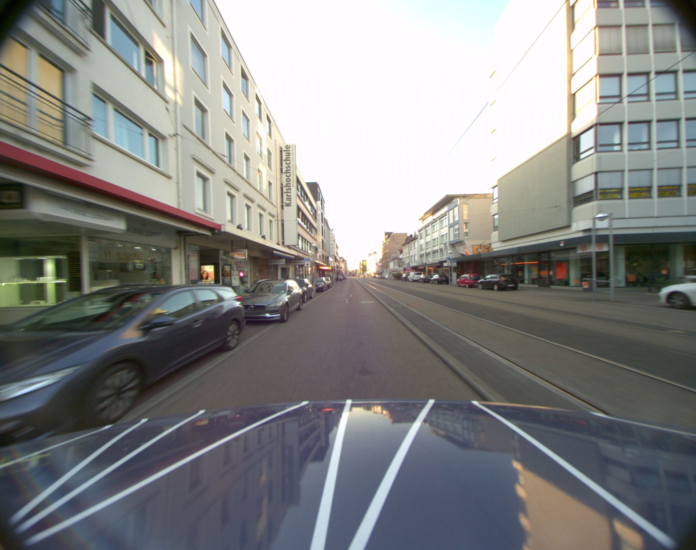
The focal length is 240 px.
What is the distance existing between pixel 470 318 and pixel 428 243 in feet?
161

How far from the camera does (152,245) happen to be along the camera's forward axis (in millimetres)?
8132

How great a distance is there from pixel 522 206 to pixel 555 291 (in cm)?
913

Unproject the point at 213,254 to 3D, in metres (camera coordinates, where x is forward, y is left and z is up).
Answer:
(14.09, 7.83, 1.34)

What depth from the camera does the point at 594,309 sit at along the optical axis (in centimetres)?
1030

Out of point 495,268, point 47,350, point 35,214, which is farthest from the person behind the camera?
point 495,268

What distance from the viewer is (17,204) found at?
14.2 feet

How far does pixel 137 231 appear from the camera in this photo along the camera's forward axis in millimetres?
7551

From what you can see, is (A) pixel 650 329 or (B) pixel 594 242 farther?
(B) pixel 594 242

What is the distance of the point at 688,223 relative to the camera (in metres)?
16.0

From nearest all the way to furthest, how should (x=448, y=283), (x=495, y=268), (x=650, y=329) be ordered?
(x=650, y=329), (x=495, y=268), (x=448, y=283)

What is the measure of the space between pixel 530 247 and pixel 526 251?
2.72 feet

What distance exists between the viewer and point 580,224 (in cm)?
1577

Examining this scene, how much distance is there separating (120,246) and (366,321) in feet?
26.1

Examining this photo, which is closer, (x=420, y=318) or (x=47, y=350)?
(x=47, y=350)

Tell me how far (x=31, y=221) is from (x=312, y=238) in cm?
3894

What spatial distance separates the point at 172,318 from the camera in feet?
15.1

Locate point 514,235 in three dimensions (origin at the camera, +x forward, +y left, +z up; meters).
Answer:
(24.40, -16.46, 4.18)

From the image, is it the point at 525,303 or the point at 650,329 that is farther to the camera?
the point at 525,303

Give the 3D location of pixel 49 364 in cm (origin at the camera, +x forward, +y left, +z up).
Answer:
(234, 287, -83)

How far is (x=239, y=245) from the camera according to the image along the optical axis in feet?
43.3

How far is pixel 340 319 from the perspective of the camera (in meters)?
9.37

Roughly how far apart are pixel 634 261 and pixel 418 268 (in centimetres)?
3881
